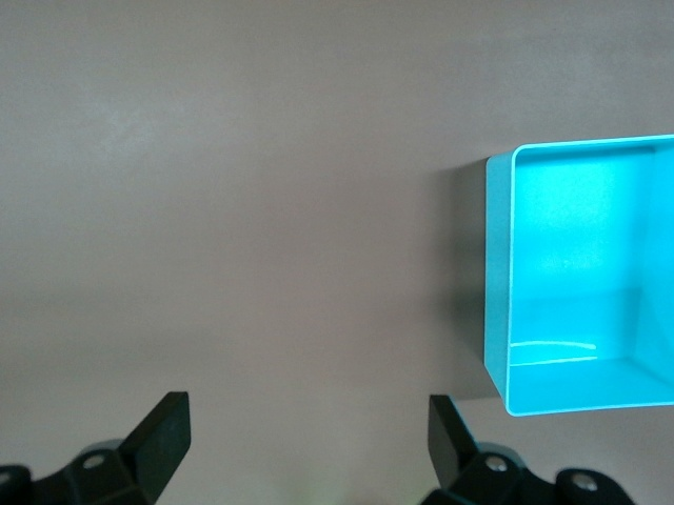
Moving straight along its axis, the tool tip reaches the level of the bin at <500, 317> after 323 mm.
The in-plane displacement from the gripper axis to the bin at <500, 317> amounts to 209 mm right and 55 mm down.
